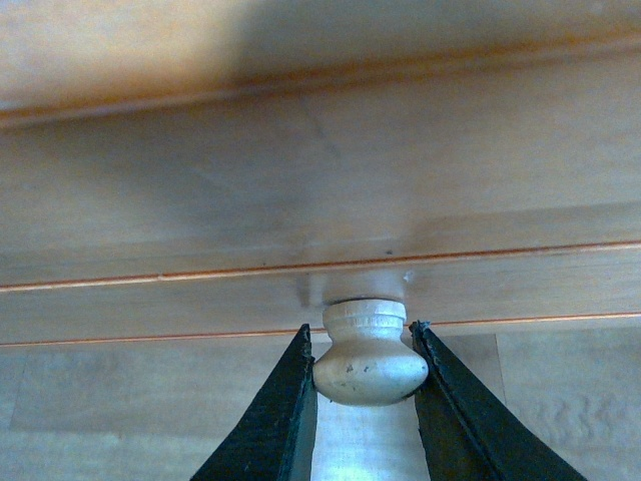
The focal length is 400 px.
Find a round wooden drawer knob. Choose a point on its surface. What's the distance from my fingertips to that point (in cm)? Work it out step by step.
Where the fingertips would meet: pixel (352, 335), depth ≈ 10.0 cm
Round wooden drawer knob: pixel (370, 366), depth ≈ 7.6 cm
Ahead = object depth − fingertip depth = 7.6 − 10.0 = -2.4 cm
Right of the fingertips ≈ 0.1 cm
Down from the fingertips ≈ 0.1 cm
Total distance = √(ahead² + right² + down²) = √((-2.4)² + 0.1² + 0.1²) = 2.4 cm
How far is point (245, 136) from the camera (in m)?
0.04
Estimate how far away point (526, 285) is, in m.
0.08
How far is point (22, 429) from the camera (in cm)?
42.8
